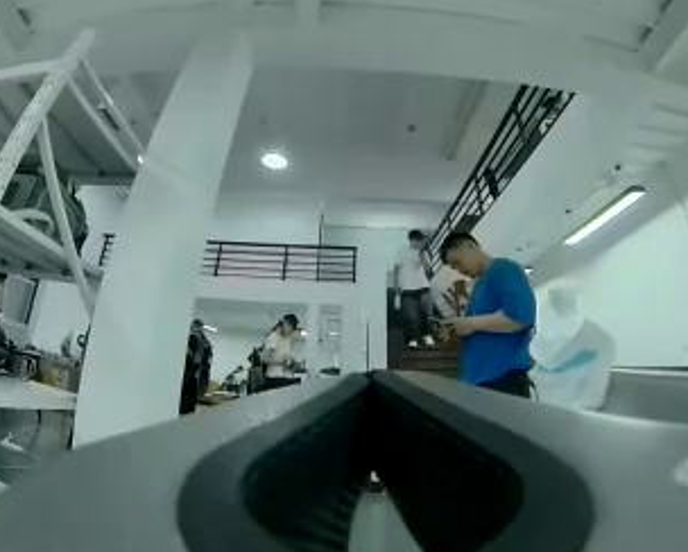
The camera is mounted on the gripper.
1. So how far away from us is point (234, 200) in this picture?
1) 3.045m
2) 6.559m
2
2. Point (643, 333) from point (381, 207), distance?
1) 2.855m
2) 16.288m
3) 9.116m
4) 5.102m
4
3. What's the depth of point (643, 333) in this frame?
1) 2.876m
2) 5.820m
1
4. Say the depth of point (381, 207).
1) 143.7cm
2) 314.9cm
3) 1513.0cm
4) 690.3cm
4
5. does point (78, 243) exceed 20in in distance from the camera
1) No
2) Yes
2
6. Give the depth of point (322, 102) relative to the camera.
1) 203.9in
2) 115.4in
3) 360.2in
1
